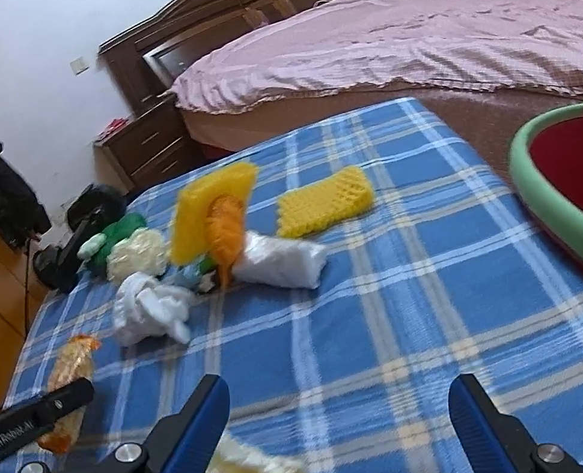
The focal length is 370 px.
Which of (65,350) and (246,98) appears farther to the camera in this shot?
(246,98)

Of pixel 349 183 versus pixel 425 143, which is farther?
pixel 425 143

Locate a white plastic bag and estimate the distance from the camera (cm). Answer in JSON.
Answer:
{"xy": [282, 260], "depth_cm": 24.6}

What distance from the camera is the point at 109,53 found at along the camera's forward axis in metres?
1.747

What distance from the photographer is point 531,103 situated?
581 mm

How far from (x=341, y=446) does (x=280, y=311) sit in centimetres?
10.7

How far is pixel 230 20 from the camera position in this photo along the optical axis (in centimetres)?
206.1

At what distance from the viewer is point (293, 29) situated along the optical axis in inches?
73.39

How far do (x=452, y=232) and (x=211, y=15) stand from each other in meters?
2.371

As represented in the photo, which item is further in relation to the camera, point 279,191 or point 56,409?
point 279,191

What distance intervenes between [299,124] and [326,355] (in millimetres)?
1071

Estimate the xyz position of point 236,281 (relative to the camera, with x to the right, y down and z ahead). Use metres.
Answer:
(-0.044, 0.035, 0.288)

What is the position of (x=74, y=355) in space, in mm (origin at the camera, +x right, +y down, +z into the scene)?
(-164, 81, 229)

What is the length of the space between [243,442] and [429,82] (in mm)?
817

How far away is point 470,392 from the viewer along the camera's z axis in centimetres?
9.0

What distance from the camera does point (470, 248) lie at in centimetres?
22.0

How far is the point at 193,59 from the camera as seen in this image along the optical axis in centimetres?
196.8

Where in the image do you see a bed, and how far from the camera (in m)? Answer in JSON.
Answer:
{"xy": [427, 41], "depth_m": 0.861}

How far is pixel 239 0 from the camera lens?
2094 mm
